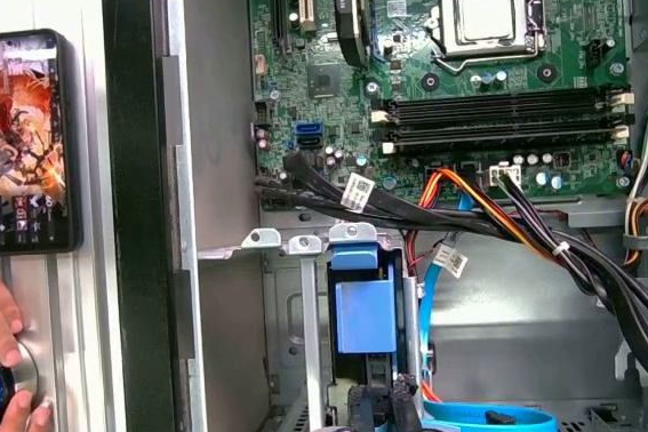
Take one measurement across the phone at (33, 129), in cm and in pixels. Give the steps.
Real span ~ 16.6 cm
Endpoints: (33, 31), (33, 253)
Apparent span = 253 - 31 = 222 px
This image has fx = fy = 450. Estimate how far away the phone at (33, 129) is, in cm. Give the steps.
Depth = focal length * real span / apparent span = 450 * 16.6 / 222 = 33.6 cm
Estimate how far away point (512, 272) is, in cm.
31.4
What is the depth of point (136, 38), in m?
0.15
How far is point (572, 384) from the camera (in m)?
0.31
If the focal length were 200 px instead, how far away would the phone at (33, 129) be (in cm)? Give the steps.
Depth = focal length * real span / apparent span = 200 * 16.6 / 222 = 15.0 cm
